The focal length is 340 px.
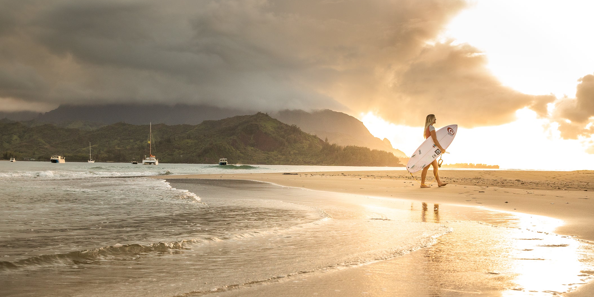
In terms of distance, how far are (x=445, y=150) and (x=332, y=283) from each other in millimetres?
14912

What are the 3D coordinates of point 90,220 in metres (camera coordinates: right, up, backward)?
(-4.38, -1.53, -7.35)

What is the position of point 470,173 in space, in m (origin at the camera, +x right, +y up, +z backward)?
(16.25, -2.31, -32.07)

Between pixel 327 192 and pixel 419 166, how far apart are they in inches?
205

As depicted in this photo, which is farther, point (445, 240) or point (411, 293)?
point (445, 240)

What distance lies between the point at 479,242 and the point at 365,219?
277 centimetres

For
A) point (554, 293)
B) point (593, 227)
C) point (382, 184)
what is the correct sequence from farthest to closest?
1. point (382, 184)
2. point (593, 227)
3. point (554, 293)

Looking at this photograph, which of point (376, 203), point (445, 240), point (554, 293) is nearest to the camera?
point (554, 293)

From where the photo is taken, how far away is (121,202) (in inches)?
429

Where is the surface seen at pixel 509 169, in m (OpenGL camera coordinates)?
(31.50, -3.11, -50.59)

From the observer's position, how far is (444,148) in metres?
17.7

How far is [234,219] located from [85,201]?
6543mm

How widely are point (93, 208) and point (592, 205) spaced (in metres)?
14.1

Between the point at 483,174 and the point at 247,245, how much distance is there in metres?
30.1

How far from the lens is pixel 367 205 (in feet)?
35.1

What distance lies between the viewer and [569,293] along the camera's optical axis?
9.66 ft

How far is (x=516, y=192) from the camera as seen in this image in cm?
1473

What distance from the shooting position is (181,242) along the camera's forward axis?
5.21 m

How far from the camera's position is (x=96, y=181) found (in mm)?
24439

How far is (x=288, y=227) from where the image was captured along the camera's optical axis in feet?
21.8

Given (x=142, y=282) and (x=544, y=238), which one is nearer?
(x=142, y=282)

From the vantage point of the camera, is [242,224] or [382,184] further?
[382,184]

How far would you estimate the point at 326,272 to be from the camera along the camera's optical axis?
371 cm
